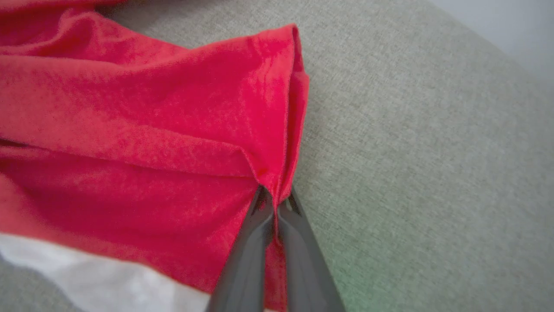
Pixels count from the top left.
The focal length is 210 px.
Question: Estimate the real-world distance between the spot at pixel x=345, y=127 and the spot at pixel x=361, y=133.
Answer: 0.8 cm.

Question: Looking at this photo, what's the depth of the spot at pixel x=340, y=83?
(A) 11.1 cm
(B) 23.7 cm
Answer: (A)

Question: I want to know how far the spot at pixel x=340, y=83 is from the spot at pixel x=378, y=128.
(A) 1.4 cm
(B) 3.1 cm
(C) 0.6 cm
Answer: (B)

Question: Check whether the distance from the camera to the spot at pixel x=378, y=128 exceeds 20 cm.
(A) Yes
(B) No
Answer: (B)

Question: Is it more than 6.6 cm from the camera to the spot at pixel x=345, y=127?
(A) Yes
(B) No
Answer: (A)

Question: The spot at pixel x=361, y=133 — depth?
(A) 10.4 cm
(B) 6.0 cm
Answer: (A)

